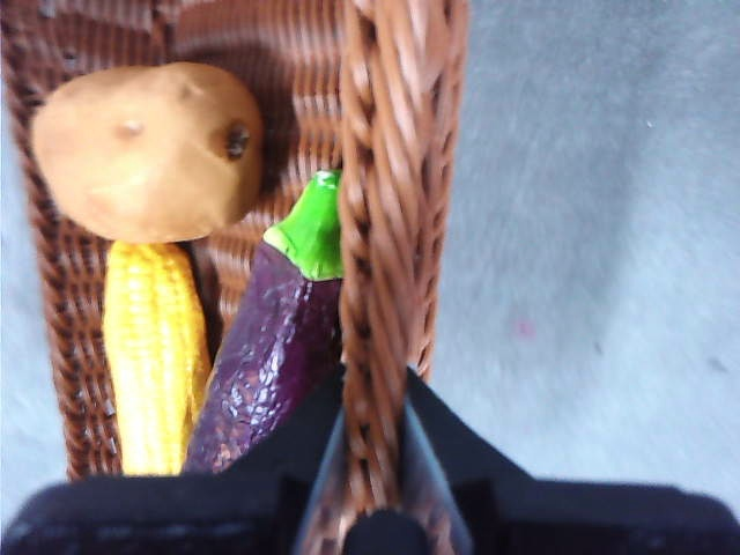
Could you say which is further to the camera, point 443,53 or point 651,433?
point 651,433

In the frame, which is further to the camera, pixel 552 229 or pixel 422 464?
pixel 552 229

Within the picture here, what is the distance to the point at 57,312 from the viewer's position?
9.20 inches

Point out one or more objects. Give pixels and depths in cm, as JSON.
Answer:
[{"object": "potato", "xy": [145, 149], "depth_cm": 15.9}, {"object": "purple eggplant", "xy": [260, 353], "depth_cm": 14.6}]

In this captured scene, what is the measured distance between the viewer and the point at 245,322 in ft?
0.50

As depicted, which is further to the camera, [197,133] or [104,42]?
[104,42]

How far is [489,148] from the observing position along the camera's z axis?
278 millimetres

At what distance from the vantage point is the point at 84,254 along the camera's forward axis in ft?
0.78

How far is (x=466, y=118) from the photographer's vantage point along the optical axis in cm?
27.9

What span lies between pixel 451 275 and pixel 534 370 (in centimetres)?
6.8

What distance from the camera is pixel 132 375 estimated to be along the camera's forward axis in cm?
20.7

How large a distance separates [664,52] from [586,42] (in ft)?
0.12

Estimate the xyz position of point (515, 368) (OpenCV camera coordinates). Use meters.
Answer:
(0.074, 0.051, 0.285)

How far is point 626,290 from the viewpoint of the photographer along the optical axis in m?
0.26

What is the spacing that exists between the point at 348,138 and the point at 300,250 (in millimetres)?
50

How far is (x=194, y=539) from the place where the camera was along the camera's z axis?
54mm

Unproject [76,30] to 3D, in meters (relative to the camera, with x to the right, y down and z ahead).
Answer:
(-0.129, -0.105, 0.223)

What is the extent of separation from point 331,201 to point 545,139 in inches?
6.46
